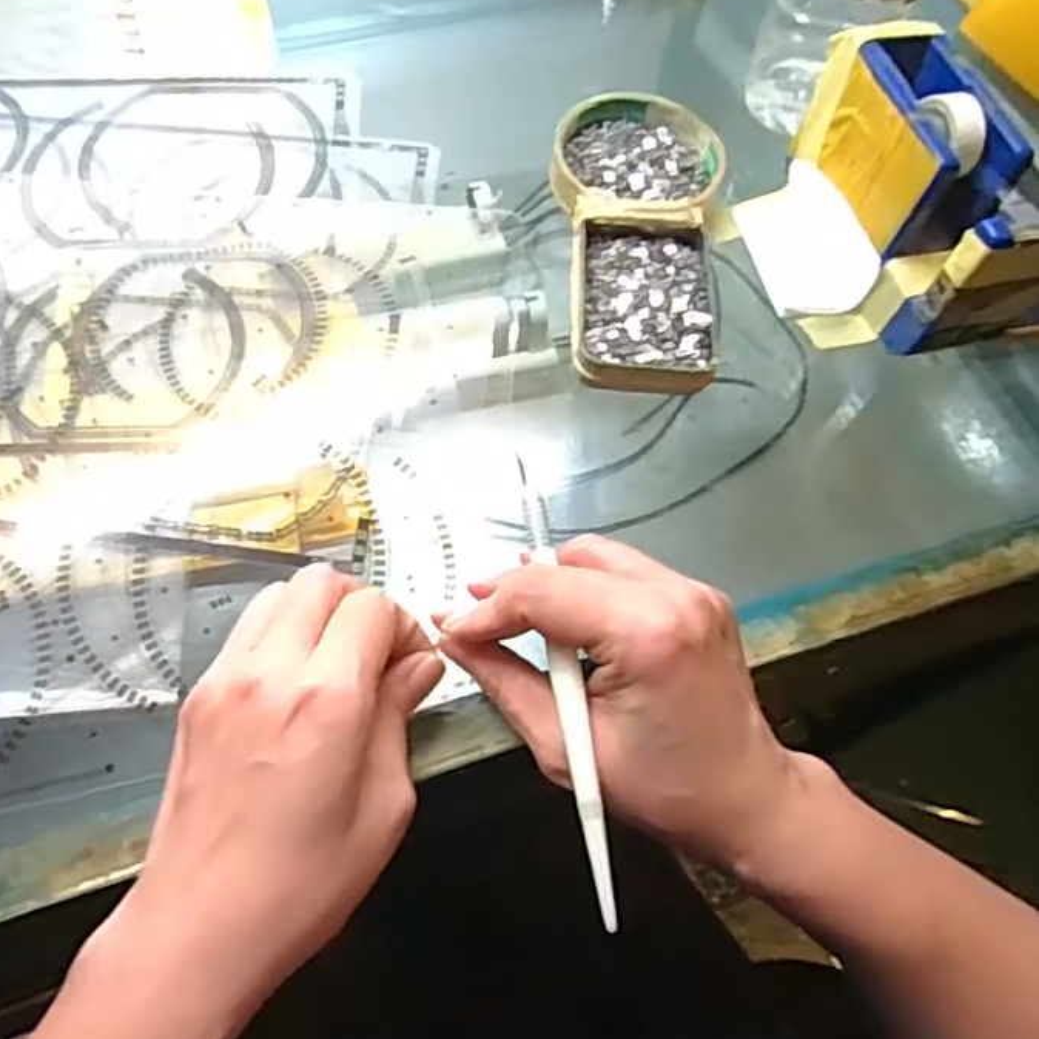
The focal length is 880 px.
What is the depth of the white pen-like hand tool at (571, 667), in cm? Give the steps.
Edges: (535, 488), (607, 933)
Physical span parallel to the image plane ~ 14.4 cm
Span in pixels = sqrt((607 - 535)**2 + (933 - 488)**2) = 451 px
Depth = focal length * physical span / span in pixels = 880 * 14.4 / 451 = 28.1 cm
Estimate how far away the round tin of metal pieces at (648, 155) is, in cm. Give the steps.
Edges: (551, 158), (726, 158)
Physical span parallel to the image plane ~ 8.7 cm
Span in pixels = 726 - 551 = 175 px
Depth = focal length * physical span / span in pixels = 880 * 8.7 / 175 = 43.7 cm
